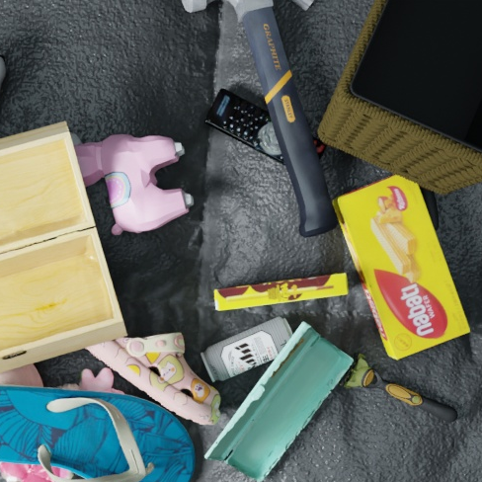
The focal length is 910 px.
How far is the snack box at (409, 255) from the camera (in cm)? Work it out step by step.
Opposite edges: (370, 184), (431, 347)
Physical span across the line of sight: about 20.1 cm
Span in pixels = sqrt((431 - 370)^2 + (347 - 184)^2) = 174 px
Depth = focal length * physical span / span in pixels = 910 * 20.1 / 174 = 105.1 cm
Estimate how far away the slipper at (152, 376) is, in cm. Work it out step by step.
Opposite edges: (100, 342), (214, 424)
Physical span across the line of sight: about 16.1 cm
Span in pixels = sqrt((214 - 100)^2 + (424 - 342)^2) = 140 px
Depth = focal length * physical span / span in pixels = 910 * 16.1 / 140 = 104.7 cm
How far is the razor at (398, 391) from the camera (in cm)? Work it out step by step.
Opposite edges: (351, 367), (453, 421)
Physical span across the line of sight: about 13.7 cm
Span in pixels = sqrt((453 - 351)^2 + (421 - 367)^2) = 115 px
Depth = focal length * physical span / span in pixels = 910 * 13.7 / 115 = 108.4 cm
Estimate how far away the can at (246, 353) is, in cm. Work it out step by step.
Opposite edges: (205, 368), (292, 331)
Physical span across the line of sight: about 11.0 cm
Span in pixels = sqrt((292 - 205)^2 + (368 - 331)^2) = 95 px
Depth = focal length * physical span / span in pixels = 910 * 11.0 / 95 = 105.4 cm
